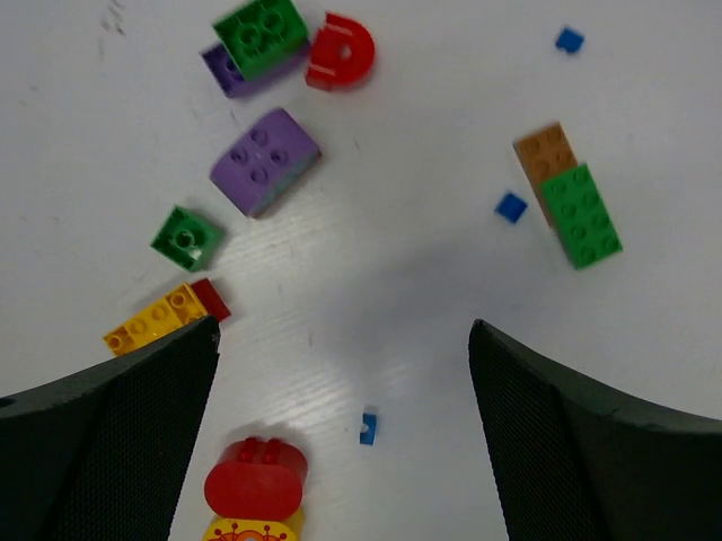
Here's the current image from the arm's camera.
The left/right gap between the gripper fingers and the small blue lego at [512, 205] measures one hundred seven millimetres right.
The purple brick at [264, 162] sits one hundred forty-one millimetres from the gripper's fingertips.
The remaining forward travel before the fingers are even with the small blue lego at [512, 205] is one hundred forty-four millimetres.
